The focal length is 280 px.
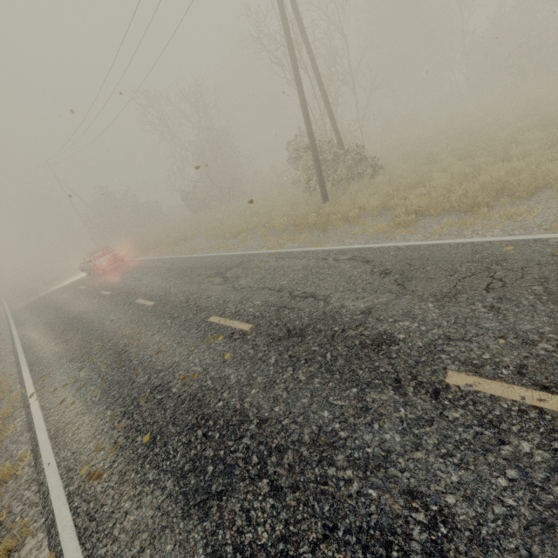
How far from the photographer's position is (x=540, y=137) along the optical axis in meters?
9.30

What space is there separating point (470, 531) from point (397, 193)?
10.1m

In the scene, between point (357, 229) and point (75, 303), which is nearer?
point (357, 229)

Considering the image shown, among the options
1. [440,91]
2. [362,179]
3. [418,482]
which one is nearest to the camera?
[418,482]

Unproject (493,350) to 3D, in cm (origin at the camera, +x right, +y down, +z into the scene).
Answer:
(246, 82, 321)

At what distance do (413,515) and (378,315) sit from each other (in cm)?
266

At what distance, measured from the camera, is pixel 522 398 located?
265 cm

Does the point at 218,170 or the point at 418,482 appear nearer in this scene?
the point at 418,482

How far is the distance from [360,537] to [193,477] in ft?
6.49

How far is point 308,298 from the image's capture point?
18.9ft

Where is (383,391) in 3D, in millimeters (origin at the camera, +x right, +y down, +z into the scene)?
(1222, 1324, 3271)

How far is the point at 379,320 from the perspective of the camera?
4.37m

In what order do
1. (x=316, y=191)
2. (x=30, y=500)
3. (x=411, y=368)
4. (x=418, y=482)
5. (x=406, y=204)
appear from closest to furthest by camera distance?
(x=418, y=482) → (x=411, y=368) → (x=30, y=500) → (x=406, y=204) → (x=316, y=191)

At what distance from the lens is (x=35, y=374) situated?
8.02 m

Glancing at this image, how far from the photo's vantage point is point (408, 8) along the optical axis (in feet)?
99.9

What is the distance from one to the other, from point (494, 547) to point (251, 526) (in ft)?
6.40

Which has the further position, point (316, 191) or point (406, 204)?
point (316, 191)

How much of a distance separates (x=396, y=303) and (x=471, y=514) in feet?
9.36

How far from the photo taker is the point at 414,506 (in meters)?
2.29

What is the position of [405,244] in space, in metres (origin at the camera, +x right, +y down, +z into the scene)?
(2.93, -0.80, 6.44)

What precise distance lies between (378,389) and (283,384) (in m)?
1.31
